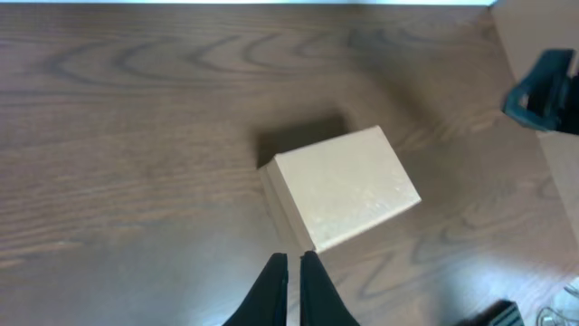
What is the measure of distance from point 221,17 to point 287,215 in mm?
379

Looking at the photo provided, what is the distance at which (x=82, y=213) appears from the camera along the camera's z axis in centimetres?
39.9

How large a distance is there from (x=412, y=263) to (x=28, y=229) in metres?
0.626

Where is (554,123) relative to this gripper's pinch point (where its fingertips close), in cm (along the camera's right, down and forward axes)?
(24.3, -7.1, 17.3)

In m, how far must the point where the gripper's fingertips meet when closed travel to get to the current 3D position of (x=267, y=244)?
0.402

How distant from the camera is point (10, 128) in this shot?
1.273ft

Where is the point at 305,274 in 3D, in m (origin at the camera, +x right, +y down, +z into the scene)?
(0.003, 0.029, 0.077)

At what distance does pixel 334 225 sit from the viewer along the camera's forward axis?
1.296 ft

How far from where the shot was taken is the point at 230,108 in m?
0.507

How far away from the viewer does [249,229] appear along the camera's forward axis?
0.477 m

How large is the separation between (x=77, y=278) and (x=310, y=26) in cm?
58.5

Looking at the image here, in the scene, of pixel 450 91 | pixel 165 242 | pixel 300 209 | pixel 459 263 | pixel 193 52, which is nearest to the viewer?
pixel 300 209

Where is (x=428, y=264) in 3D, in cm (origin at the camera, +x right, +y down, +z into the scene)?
(27.8, 20.6, 59.5)

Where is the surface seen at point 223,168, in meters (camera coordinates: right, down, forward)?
(-0.113, 0.008, 0.482)

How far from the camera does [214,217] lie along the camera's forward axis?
46.1cm

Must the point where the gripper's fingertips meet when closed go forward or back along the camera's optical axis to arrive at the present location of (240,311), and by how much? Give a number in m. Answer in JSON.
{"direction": "back", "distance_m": 0.037}

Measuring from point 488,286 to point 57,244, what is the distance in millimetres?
804

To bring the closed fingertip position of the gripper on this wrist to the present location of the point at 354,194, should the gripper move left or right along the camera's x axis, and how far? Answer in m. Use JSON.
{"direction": "right", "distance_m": 0.093}

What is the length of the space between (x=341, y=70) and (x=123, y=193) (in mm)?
462

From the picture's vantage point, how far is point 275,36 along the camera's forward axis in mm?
570

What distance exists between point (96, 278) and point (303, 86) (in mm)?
453

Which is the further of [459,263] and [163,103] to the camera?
[459,263]

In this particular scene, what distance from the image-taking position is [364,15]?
67.0cm

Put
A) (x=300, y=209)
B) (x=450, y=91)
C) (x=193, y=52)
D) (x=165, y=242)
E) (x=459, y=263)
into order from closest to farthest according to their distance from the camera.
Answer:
(x=300, y=209) → (x=165, y=242) → (x=193, y=52) → (x=459, y=263) → (x=450, y=91)

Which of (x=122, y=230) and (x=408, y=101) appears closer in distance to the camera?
(x=122, y=230)

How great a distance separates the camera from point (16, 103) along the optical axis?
396 mm

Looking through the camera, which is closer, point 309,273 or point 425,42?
point 309,273
